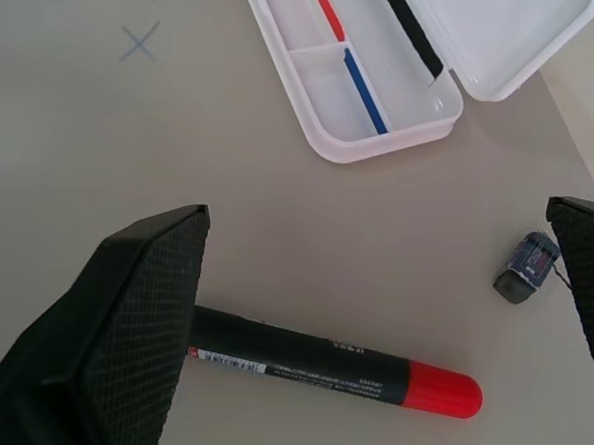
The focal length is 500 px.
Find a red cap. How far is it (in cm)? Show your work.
Position in the image: (443, 389)
Opposite edges: (440, 413), (448, 372)
Span in pixels = √((448 - 440)² + (413 - 372)²) = 42 px
Physical span ≈ 1.5 cm
Depth = focal length × physical span / span in pixels = 500 × 1.5 / 42 = 17.9 cm
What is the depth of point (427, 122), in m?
0.266
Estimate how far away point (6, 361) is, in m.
0.056
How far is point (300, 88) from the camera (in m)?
0.237
